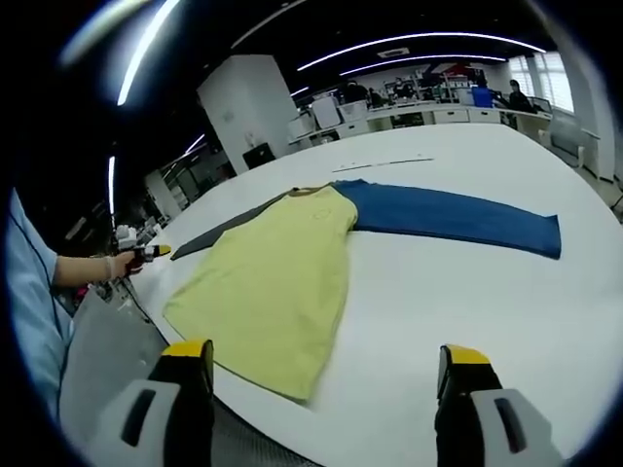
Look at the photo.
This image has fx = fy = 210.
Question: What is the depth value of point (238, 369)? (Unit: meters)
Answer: 0.172 m

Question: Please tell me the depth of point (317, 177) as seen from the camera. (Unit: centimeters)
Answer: 57.1 cm

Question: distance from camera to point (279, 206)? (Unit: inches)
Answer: 17.8 in

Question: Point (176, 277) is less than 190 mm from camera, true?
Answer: No

